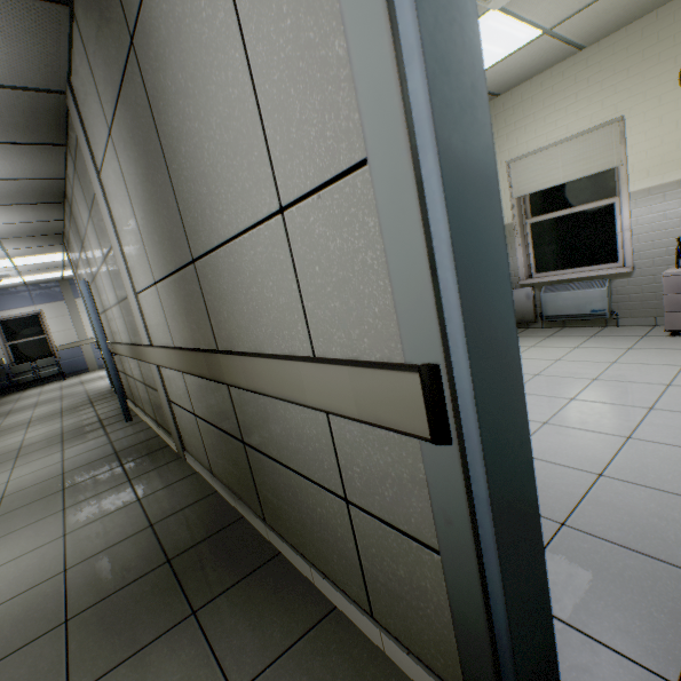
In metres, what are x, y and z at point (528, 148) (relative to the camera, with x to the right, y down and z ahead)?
(2.53, -2.60, 5.09)

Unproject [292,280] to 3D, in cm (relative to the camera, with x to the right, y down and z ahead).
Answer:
(-16, -19, 118)

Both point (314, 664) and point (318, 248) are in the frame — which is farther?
point (314, 664)

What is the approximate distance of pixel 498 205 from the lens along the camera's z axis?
801 millimetres

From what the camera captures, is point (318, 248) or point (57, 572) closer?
point (318, 248)

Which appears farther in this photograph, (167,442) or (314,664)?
(167,442)

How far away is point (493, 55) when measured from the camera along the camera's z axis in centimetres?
402

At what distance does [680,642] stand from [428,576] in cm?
91

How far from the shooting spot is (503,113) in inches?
205

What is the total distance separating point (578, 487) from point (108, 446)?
15.4 ft

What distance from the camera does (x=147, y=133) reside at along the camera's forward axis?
6.08ft

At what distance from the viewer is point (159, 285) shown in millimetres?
2491

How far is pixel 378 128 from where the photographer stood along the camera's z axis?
0.73 m

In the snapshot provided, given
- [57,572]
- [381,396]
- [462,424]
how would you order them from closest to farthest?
1. [462,424]
2. [381,396]
3. [57,572]

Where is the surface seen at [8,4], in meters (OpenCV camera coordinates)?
(-1.92, -1.94, 2.10)

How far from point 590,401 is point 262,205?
9.84 feet

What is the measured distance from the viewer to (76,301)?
12.7 metres

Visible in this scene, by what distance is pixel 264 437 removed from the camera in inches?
68.6

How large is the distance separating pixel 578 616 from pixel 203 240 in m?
2.12

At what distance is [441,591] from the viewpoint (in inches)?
40.1

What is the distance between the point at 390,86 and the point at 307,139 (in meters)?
0.32

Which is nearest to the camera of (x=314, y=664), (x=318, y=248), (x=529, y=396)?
(x=318, y=248)

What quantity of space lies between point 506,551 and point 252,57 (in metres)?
1.42
